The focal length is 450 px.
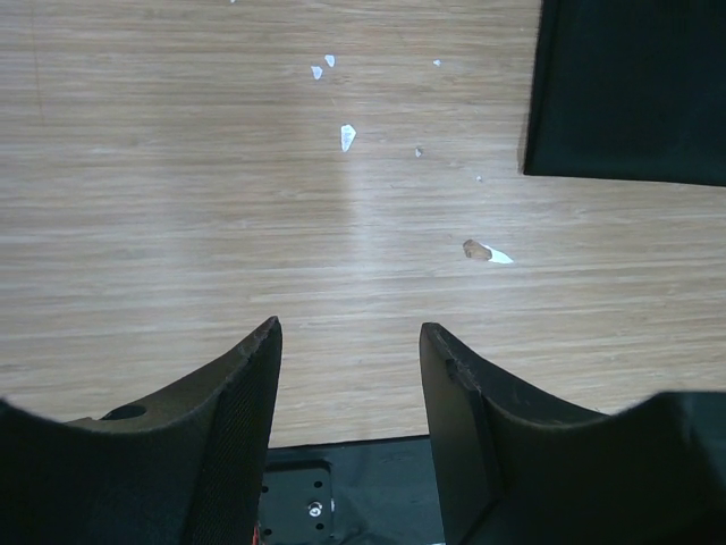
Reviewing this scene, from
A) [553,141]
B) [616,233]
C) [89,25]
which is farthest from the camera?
[616,233]

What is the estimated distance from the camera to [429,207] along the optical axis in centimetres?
29.7

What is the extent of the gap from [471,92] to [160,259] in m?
0.225

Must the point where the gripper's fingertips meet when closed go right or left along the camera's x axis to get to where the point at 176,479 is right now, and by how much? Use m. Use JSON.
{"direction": "left", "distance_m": 0.022}

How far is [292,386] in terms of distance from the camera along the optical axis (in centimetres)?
32.1

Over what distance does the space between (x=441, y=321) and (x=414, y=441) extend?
0.328 feet

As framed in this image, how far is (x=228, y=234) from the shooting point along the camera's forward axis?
0.937 feet

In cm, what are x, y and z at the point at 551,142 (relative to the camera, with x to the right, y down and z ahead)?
(12.3, -8.6, 28.9)

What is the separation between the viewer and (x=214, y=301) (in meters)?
0.297

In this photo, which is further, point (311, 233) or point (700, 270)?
point (700, 270)

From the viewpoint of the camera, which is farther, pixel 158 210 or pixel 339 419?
pixel 339 419

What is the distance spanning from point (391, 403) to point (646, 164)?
0.802ft

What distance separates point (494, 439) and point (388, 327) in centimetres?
24.6

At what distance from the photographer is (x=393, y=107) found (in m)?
0.277

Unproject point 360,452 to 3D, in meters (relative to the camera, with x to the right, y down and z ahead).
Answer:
(-0.003, 0.137, 0.343)

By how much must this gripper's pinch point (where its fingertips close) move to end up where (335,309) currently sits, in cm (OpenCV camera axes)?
(-1.7, 0.6, 16.0)

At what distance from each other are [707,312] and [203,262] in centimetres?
38.3

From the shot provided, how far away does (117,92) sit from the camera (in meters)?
0.255

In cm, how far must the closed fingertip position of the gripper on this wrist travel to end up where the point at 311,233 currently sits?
15.3

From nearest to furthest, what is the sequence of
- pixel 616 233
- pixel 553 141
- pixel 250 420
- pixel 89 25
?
pixel 250 420 < pixel 89 25 < pixel 553 141 < pixel 616 233

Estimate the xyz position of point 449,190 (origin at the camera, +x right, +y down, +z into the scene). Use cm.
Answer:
(5.7, -5.6, 29.6)

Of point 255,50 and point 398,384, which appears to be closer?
point 255,50

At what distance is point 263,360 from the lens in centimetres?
11.6

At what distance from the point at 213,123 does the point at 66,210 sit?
10.5 cm

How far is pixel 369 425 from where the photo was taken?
0.339 m

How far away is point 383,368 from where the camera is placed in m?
0.327

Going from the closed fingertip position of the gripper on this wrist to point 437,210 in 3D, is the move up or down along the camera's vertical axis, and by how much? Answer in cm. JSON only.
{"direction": "up", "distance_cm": 6.1}
